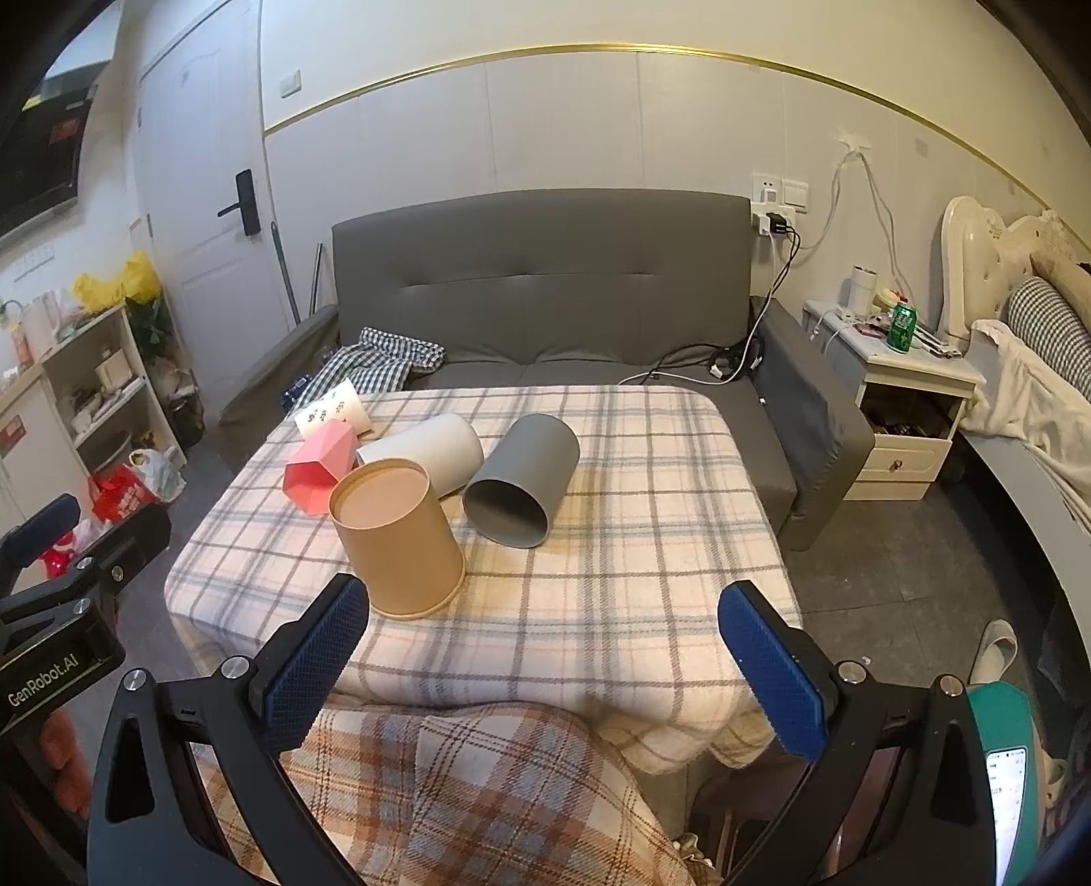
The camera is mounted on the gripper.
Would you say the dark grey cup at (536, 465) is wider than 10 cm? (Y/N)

N

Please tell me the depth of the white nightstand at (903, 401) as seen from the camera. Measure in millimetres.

Roughly 910 mm

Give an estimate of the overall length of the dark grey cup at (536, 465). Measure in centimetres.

Roughly 11.5 cm

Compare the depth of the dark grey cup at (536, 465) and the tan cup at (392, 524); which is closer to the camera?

The tan cup

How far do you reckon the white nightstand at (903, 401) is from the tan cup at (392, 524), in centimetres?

Roughly 135.9 cm

